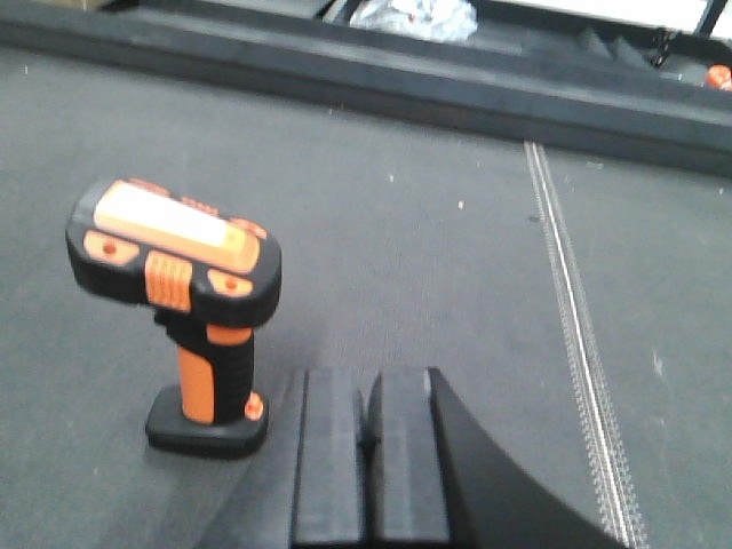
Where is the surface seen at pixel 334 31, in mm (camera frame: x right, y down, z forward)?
(-57, -402, 1019)

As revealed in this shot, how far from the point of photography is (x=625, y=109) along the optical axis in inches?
31.30

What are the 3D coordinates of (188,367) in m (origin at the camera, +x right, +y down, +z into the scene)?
(-0.106, 0.067, 0.341)

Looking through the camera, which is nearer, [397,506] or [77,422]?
[397,506]

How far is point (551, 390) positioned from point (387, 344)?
140mm

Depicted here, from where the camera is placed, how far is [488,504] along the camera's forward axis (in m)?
0.073

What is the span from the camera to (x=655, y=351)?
20.60 inches

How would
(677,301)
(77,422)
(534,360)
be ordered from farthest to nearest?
(677,301) > (534,360) > (77,422)

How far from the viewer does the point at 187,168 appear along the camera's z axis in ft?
2.174

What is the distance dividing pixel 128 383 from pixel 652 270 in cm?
53.4

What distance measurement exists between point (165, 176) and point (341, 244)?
0.223m

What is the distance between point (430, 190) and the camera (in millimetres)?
696

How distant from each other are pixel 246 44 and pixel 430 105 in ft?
0.907

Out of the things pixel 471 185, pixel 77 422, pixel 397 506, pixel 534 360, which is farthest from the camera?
pixel 471 185

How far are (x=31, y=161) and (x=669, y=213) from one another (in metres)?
0.761

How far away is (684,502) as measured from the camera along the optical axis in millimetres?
404

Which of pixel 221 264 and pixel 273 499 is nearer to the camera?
pixel 273 499

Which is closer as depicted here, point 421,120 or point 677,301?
point 677,301

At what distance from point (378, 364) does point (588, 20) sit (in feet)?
5.191

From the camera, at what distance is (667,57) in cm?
165.0

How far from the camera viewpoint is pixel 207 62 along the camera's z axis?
83.3 centimetres

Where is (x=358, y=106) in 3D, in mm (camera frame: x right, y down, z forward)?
(-12, -222, 843)

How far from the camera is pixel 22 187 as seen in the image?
591mm
